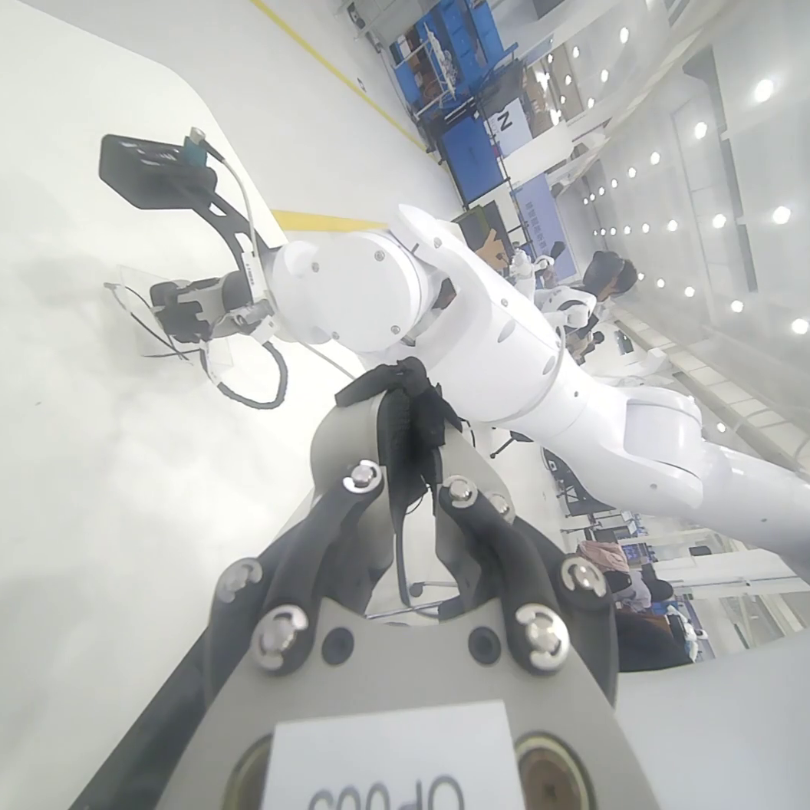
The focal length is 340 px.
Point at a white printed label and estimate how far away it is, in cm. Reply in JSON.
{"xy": [447, 758], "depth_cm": 4.8}
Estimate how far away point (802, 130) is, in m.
3.58
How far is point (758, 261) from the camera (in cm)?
444.4
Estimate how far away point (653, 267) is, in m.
6.13
